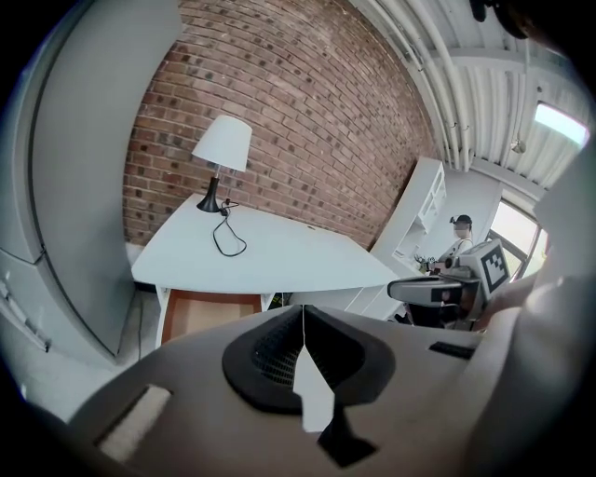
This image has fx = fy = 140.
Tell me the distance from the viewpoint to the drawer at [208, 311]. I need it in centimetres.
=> Close to 39.4 cm.
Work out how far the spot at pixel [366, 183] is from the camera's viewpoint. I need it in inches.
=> The depth is 44.0 in.
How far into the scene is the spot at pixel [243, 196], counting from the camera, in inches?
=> Looks like 29.8 in.
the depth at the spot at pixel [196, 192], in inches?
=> Its depth is about 24.9 in.
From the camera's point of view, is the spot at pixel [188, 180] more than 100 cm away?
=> no
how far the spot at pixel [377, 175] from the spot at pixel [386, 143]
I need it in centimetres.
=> Close to 30.5 cm.
